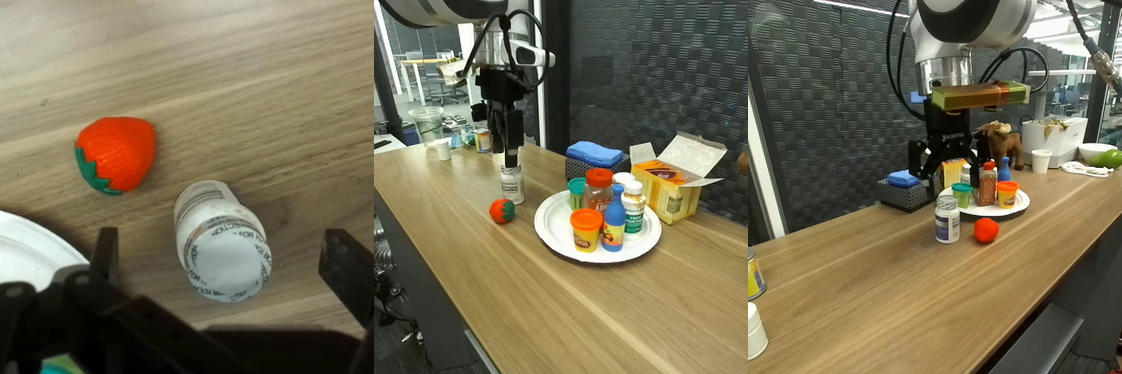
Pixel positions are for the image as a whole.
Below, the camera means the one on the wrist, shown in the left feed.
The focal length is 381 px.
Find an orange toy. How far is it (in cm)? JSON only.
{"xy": [122, 151], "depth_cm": 21.0}
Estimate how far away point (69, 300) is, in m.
0.109
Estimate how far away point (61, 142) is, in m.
0.250
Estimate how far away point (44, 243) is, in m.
0.244
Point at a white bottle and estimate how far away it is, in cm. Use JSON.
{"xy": [226, 255], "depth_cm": 17.4}
